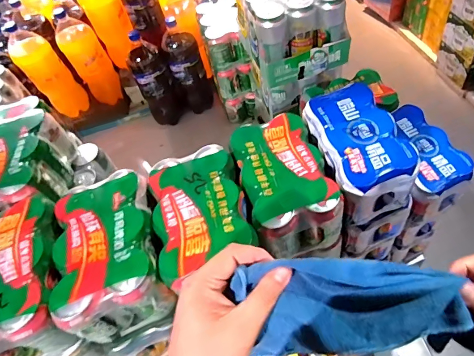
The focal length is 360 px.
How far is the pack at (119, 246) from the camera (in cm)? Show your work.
Endpoints: (117, 171), (115, 342)
Real size ≈ 24.6 cm
Size in pixels = √((117 - 115)² + (342 - 171)²) = 171 px
Distance from the camera = focal length × real size / size in pixels = 360 × 24.6 / 171 = 51.8 cm
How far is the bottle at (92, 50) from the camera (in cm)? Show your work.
Endpoints: (54, 9), (120, 100)
Real size ≈ 36.3 cm
Size in pixels = √((120 - 54)² + (100 - 9)²) = 112 px
Distance from the camera = focal length × real size / size in pixels = 360 × 36.3 / 112 = 116.7 cm
